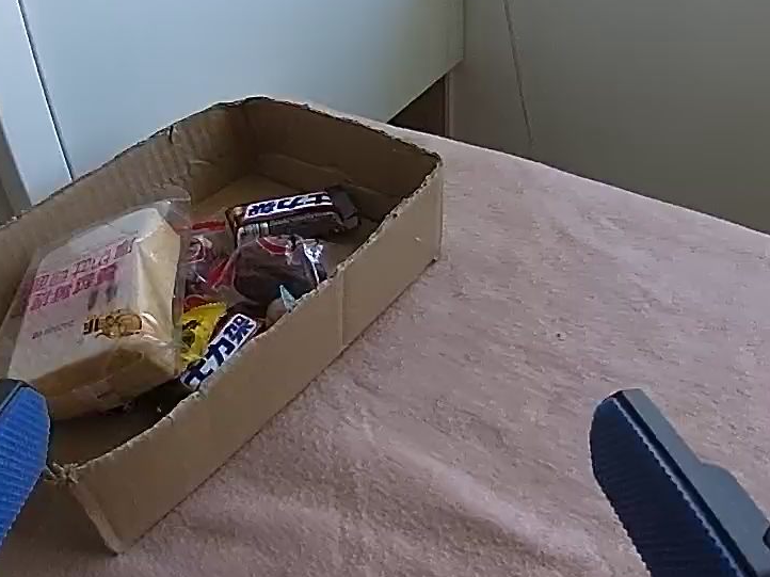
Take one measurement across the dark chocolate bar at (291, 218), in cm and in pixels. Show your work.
Actual span ≈ 7.4 cm
Endpoints: (231, 229), (357, 207)
Span in the image = √((357 - 231)² + (229 - 207)²) = 128 px
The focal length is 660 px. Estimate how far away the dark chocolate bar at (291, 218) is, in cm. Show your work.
Depth = focal length × actual span / span in the image = 660 × 7.4 / 128 = 38.2 cm
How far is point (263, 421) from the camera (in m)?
0.264
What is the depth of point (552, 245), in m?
0.360
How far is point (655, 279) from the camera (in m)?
0.327
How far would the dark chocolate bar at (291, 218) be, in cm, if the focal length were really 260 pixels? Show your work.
Depth = focal length × actual span / span in the image = 260 × 7.4 / 128 = 15.0 cm
